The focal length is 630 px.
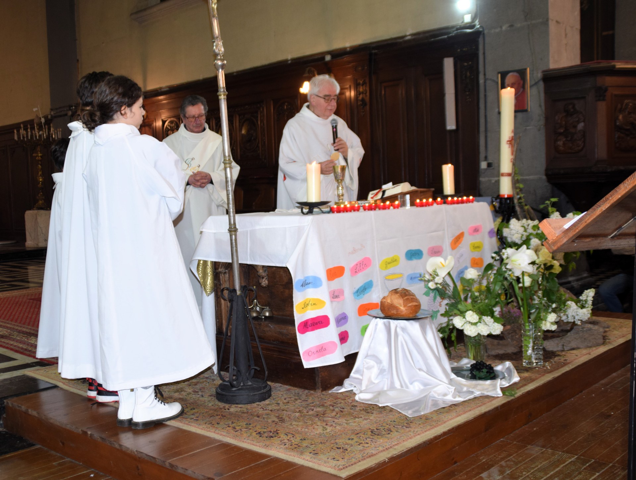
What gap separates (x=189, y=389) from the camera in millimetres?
3289

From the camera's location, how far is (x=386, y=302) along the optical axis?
9.94ft

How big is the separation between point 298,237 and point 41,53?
12257 mm

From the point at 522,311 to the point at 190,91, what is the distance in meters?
7.91

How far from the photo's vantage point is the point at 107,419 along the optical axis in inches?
112

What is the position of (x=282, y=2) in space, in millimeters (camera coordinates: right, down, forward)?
(-498, -3325, 8812)

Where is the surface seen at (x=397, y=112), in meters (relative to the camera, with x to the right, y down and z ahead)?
(0.99, -1.58, 7.83)

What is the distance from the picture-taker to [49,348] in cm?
349

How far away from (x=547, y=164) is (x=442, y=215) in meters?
3.18

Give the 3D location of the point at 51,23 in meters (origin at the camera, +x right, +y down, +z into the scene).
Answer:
(-5.31, -4.30, 12.53)

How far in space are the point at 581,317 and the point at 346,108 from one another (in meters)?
5.05

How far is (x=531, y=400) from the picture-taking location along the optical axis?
3.01 metres

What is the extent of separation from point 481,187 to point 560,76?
147cm

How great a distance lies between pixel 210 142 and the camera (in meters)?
4.43

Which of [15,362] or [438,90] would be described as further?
[438,90]

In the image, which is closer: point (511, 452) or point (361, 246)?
point (511, 452)

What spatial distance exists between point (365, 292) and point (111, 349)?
1.27 metres

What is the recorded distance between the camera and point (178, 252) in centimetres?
279

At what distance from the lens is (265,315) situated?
11.1 feet

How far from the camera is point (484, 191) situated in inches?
279

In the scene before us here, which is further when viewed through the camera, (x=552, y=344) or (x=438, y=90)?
(x=438, y=90)

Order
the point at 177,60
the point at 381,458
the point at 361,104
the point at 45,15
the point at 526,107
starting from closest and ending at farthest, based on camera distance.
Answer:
1. the point at 381,458
2. the point at 526,107
3. the point at 361,104
4. the point at 177,60
5. the point at 45,15

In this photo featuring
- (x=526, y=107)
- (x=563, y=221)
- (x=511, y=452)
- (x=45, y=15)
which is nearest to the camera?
(x=563, y=221)
